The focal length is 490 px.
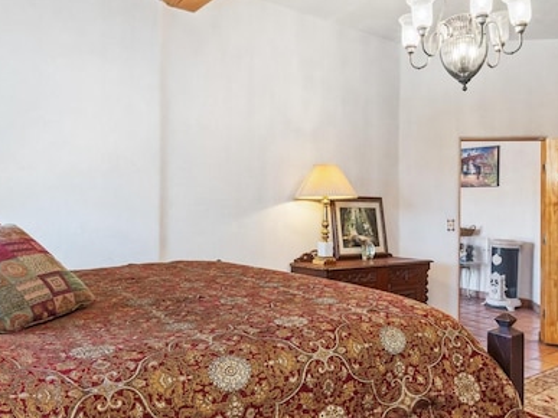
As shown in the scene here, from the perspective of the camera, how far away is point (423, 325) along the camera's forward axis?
1.34 metres

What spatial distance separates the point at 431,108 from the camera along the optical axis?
476 cm

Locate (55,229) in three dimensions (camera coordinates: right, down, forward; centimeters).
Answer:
(-133, 13, 289)

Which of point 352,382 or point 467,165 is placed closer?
point 352,382

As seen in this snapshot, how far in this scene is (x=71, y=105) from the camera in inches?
117

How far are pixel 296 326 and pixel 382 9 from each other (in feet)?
11.4

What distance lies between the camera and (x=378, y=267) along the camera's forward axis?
3.81m

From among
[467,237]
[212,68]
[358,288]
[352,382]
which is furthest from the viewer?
[467,237]

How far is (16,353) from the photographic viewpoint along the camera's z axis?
3.20 feet

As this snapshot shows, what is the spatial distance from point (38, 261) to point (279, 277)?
2.94ft

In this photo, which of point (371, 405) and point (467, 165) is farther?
point (467, 165)

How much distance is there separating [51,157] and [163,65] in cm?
100

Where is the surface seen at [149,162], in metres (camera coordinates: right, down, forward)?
(-0.86, -0.31, 3.25)

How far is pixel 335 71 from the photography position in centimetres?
432

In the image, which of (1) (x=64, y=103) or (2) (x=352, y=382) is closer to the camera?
(2) (x=352, y=382)

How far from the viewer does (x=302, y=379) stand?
42.1 inches

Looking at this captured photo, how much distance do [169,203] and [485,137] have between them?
3100 millimetres

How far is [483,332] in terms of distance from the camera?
198 inches

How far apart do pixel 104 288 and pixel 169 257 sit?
1.60 metres

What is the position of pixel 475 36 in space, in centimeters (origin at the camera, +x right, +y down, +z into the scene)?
(107, -94, 270)

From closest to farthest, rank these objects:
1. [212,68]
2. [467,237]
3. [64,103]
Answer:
[64,103]
[212,68]
[467,237]

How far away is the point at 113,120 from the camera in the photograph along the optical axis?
123 inches

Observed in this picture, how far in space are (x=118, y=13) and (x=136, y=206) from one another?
1238 mm
